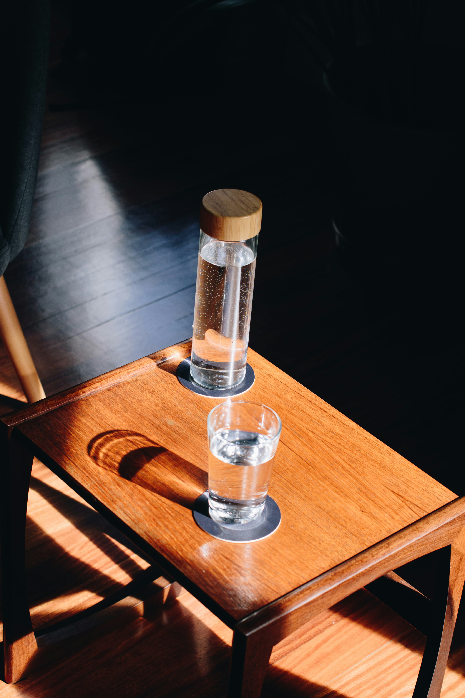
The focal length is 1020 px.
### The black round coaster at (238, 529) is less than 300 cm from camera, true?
yes

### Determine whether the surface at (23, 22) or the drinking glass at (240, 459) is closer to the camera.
The drinking glass at (240, 459) is nearer.

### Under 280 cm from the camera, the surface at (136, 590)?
yes

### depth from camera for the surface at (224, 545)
About 106.9 cm from the camera.

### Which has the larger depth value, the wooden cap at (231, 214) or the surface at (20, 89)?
The surface at (20, 89) is farther.

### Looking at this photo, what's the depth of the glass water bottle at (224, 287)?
It's 119.7 cm away.

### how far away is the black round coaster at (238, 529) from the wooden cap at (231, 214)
Straight line: 34.5 cm.

